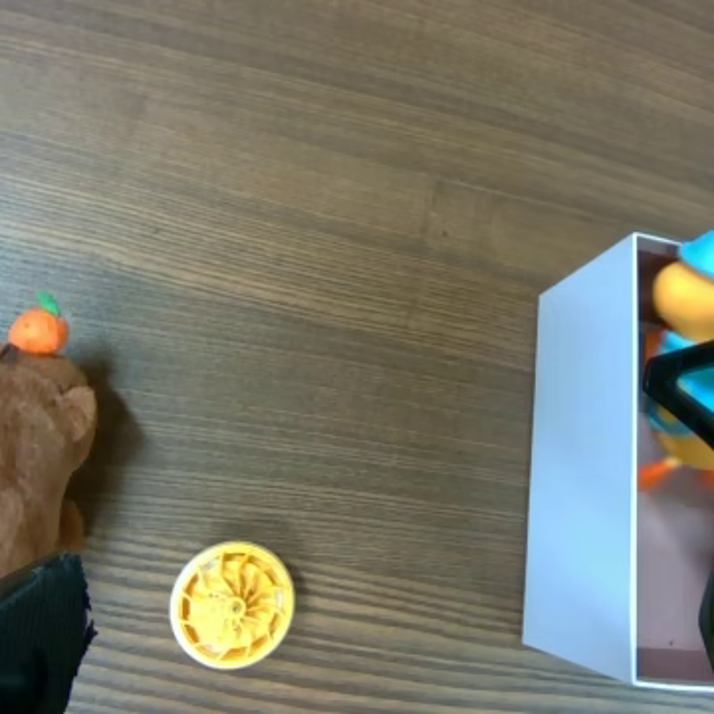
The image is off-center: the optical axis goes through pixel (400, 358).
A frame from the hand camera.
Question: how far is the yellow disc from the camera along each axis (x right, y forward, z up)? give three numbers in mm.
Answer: [-71, 270, -105]

